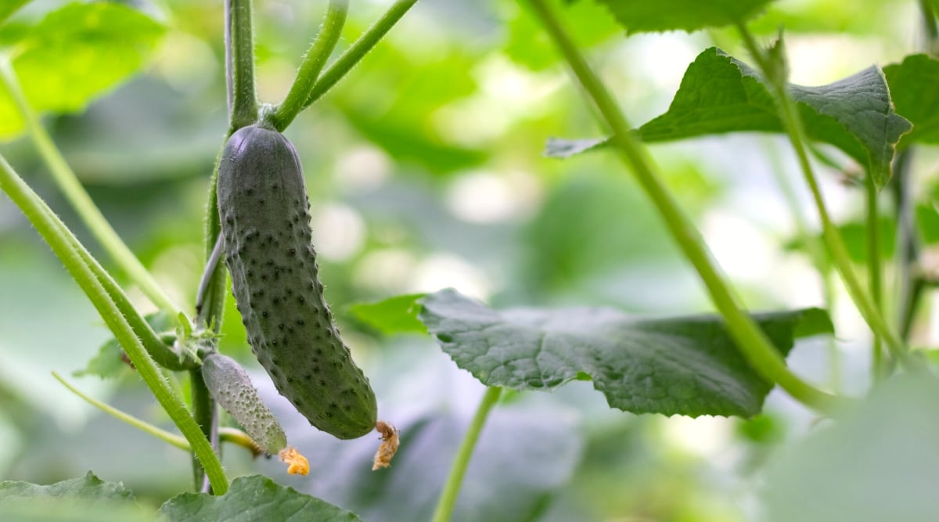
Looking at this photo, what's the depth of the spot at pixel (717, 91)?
46.0 centimetres
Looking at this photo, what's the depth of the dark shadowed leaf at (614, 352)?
48.3 centimetres
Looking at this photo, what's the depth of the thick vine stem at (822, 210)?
42.3 centimetres
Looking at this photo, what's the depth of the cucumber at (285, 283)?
43.8 centimetres
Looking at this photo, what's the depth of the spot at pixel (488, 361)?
45.5 centimetres
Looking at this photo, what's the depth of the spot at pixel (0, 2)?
51.9 centimetres
